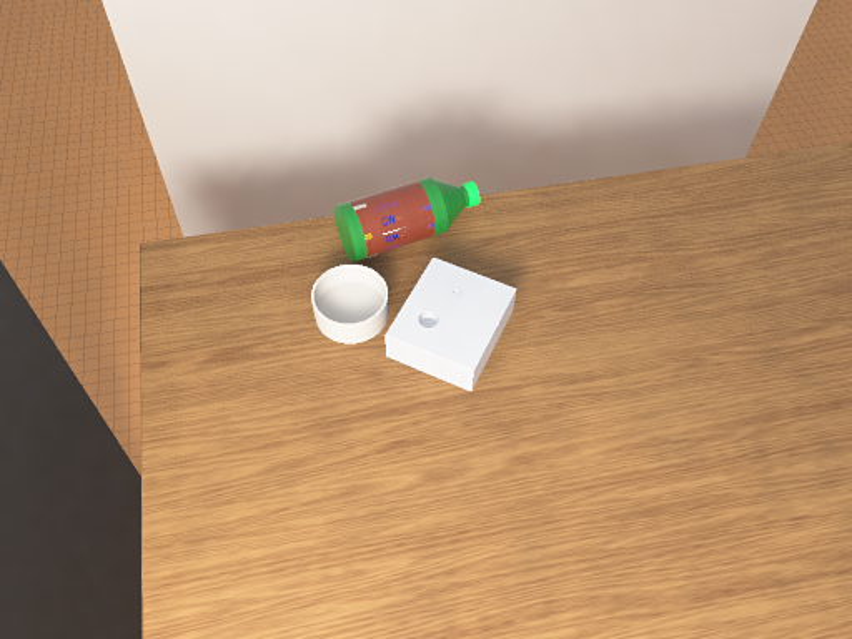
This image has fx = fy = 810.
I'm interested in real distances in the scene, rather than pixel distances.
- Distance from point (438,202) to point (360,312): 6 inches
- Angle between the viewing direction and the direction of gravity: 35 degrees
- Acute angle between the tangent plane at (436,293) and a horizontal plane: 0 degrees
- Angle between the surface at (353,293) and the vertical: 90 degrees
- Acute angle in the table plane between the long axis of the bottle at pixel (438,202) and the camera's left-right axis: 24 degrees
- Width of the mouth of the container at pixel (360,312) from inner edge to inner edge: 3 inches
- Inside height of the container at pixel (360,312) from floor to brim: 1 inch
